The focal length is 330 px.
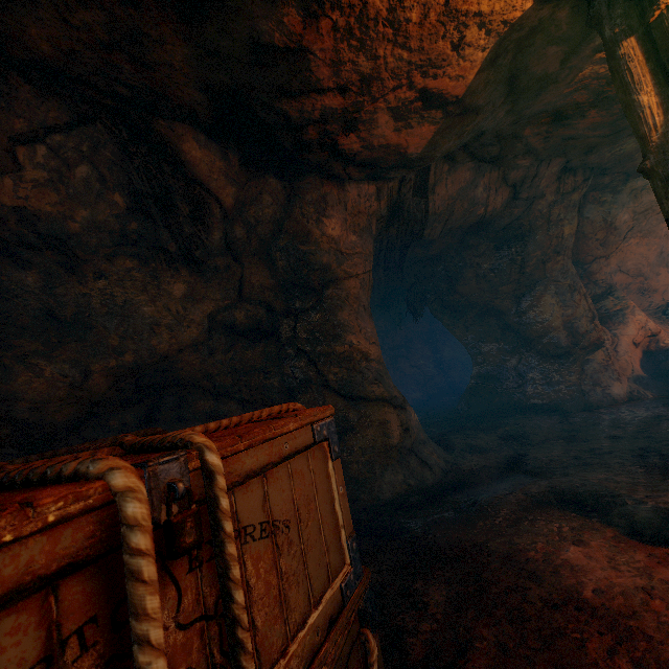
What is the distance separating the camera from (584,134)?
5.57 m

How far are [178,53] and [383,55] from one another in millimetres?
1940

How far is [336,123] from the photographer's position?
3947mm

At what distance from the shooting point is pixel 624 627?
2.08 m

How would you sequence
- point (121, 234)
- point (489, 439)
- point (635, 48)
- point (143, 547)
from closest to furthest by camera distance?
1. point (143, 547)
2. point (635, 48)
3. point (121, 234)
4. point (489, 439)

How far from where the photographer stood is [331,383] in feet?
17.5

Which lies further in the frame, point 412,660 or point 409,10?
point 409,10

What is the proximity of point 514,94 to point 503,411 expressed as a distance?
7.55 metres

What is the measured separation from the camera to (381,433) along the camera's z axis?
5.07m

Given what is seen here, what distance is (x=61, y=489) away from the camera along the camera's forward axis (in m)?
0.72

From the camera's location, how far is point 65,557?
2.15ft

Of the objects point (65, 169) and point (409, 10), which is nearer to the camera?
point (409, 10)

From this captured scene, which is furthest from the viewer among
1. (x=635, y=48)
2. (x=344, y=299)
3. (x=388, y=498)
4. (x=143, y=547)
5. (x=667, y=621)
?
(x=344, y=299)

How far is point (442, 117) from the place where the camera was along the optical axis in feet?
13.8

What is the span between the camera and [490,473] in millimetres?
5180

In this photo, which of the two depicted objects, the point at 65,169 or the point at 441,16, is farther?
the point at 65,169

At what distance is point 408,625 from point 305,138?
16.2ft

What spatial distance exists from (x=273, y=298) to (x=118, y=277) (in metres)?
2.23

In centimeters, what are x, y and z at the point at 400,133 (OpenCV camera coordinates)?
(86, -260, 432)

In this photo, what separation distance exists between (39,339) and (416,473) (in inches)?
204

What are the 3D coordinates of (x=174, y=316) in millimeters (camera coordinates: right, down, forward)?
(-2265, -258, 4723)

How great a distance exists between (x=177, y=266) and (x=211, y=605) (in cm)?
458

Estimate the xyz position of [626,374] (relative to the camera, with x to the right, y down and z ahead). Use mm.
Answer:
(7090, 977, 8117)
